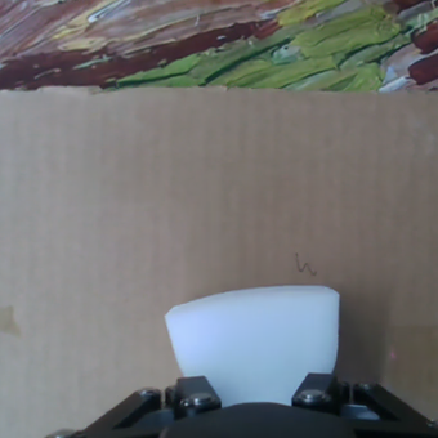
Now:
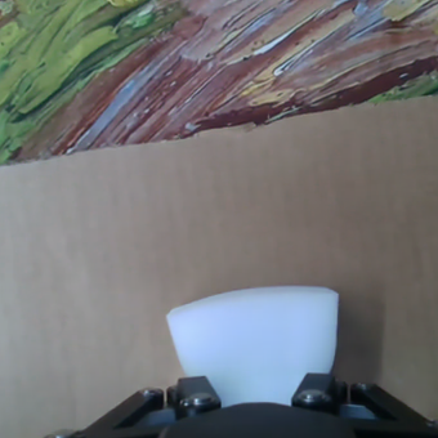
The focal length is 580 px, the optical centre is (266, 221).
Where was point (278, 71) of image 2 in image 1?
[93, 18]
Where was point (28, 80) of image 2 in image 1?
out of view
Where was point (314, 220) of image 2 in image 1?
[109, 174]
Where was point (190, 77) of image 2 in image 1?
[2, 15]
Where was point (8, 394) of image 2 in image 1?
out of view
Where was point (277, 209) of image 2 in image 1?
[72, 158]
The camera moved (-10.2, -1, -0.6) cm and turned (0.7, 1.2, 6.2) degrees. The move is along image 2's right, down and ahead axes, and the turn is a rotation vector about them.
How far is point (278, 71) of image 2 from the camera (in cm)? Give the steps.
Match in image 1: (93, 18)
Lens distortion: small
Corrected for the turn = (93, 18) rotated by (-0.7, -1.2, -6.2) degrees = (60, 45)
Shift in x = 60 - 278 = -218 px
Pixels from centre = 60 - 266 = -206 px
Depth = (focal length × move right - pixels from centre × move ahead) / shift = (580 × (-10.2) - (-206) × (-0.6)) / (-218) = (-5916 - 123.6) / (-218) = -6039.6 / (-218) = 27.7 cm
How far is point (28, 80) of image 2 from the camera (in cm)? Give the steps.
Match in image 1: out of view, so can't triangulate
Depth by eye ≈ 27.6 cm
